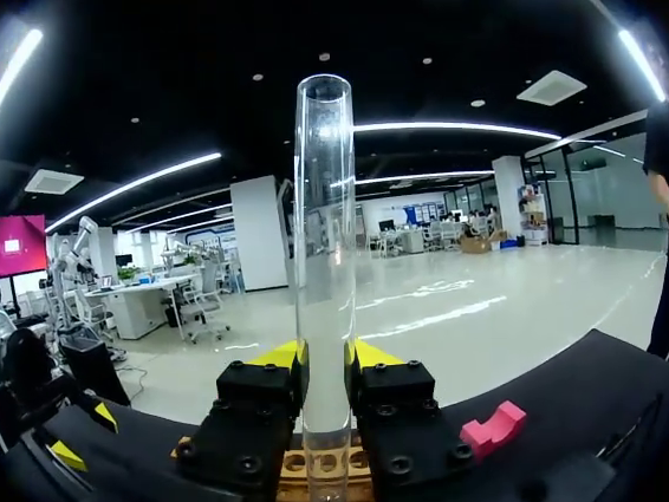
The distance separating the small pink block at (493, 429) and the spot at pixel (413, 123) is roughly 405 centimeters.
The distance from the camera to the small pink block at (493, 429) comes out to 19 centimeters.
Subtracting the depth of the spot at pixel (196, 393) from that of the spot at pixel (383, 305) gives 171 centimeters.
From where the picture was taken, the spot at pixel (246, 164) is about 442 centimeters away.
